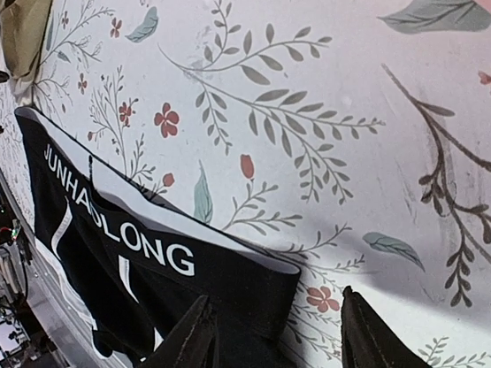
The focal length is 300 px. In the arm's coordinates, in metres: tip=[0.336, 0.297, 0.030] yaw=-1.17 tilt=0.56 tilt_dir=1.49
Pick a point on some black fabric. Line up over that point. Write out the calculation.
Black fabric: pixel (250, 295)
Spot straight below the gripper: (307, 274)
Gap right in the picture ≈ -0.024 m
Gap up in the picture ≈ -0.014 m
Picture right, in the arm's axes = (cos(yaw), sin(yaw)) = (cos(-1.17), sin(-1.17)) = (0.390, -0.921)
Picture up, in the arm's axes = (-sin(yaw), cos(yaw)) = (0.921, 0.390)
Move = gap right × picture right + gap up × picture up = -0.024 × (0.390, -0.921) + (-0.014) × (0.921, 0.390) = (-0.022, 0.017) m
Goal = tip + move = (0.336, 0.297) + (-0.022, 0.017) = (0.314, 0.314) m
Length of the move = √((-0.022)² + 0.017²) = 0.028 m
Lined up before moving (within 0.02 m)? 0.028 ≥ 0.02, so no
